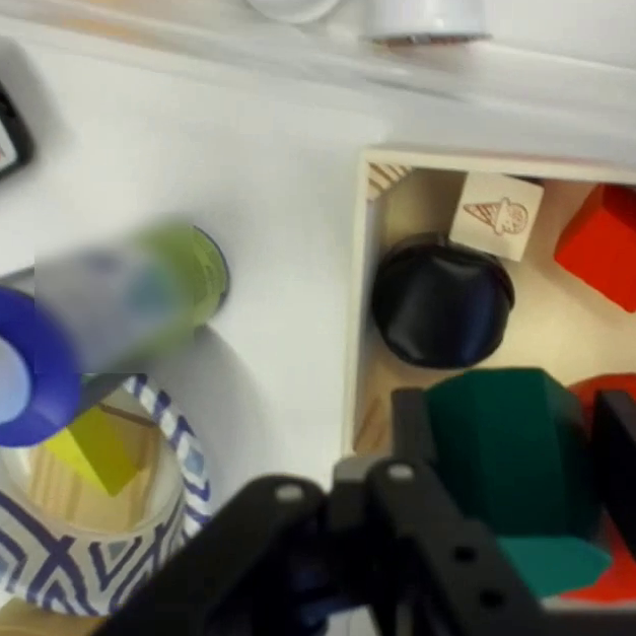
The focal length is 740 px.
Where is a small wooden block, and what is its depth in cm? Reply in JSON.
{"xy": [499, 206], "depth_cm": 28.9}
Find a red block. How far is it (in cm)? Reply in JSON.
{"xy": [621, 249], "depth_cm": 28.7}
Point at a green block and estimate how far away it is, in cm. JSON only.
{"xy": [503, 411], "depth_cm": 15.8}
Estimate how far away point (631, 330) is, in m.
0.319
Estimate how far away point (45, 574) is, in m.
0.372
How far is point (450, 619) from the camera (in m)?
0.085
